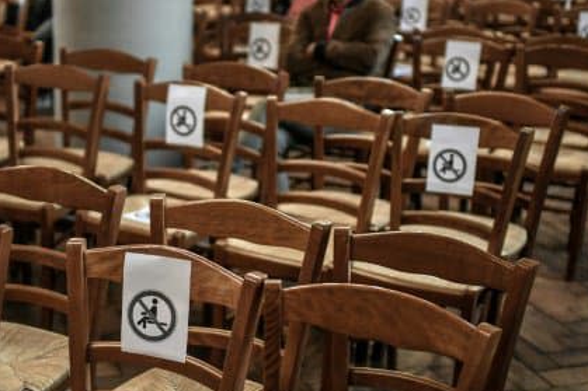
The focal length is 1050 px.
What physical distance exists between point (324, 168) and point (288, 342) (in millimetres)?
1505

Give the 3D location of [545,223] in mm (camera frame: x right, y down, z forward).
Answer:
(1260, 143, 5404)

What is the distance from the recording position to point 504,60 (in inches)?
215

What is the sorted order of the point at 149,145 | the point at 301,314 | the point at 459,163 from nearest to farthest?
the point at 301,314
the point at 459,163
the point at 149,145

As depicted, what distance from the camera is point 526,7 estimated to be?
21.7ft

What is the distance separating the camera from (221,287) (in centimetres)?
217

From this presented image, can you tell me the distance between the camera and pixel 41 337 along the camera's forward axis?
9.53ft

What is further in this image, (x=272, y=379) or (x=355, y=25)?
(x=355, y=25)

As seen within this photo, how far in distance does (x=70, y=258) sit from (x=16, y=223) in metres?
2.07

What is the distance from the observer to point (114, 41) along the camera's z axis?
5.26 metres

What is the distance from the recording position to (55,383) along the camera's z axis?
2.65m

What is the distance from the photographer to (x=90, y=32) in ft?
17.3

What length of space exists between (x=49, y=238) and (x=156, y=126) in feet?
5.74

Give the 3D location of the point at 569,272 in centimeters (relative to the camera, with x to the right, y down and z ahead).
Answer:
(118, 34, 464)

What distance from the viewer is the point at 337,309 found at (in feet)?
6.91

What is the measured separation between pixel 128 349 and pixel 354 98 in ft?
7.24

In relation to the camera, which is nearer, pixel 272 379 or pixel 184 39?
pixel 272 379

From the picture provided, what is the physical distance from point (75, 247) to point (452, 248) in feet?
2.81

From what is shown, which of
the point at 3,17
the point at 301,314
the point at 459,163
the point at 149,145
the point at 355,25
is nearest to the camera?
the point at 301,314

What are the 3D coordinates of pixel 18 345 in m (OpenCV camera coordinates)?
(-0.76, 0.42, 2.84)

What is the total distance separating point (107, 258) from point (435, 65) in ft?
15.0

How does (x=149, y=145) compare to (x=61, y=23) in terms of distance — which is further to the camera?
(x=61, y=23)

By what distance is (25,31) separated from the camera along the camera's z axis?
6907 millimetres
